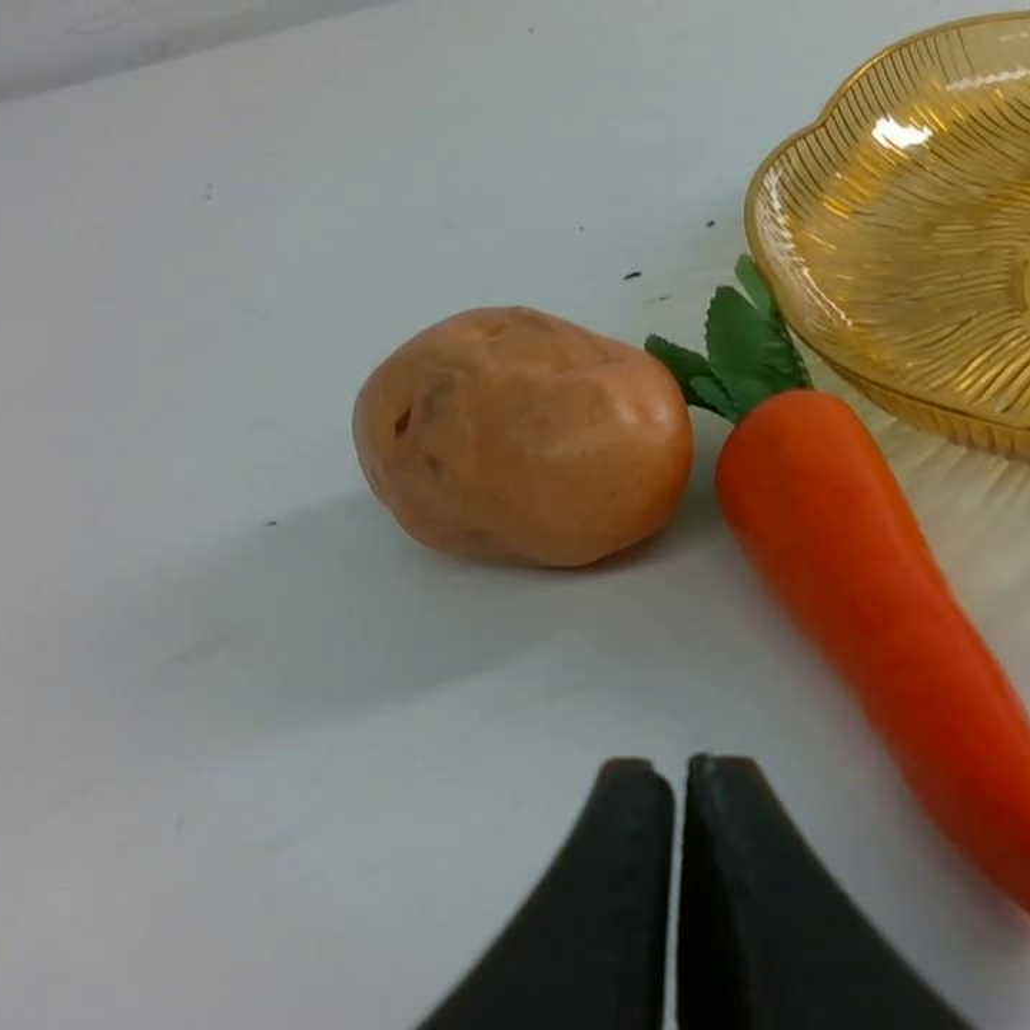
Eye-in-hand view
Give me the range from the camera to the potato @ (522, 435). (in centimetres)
29.8
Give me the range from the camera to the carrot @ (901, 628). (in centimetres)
26.2
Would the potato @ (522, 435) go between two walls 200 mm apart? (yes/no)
yes
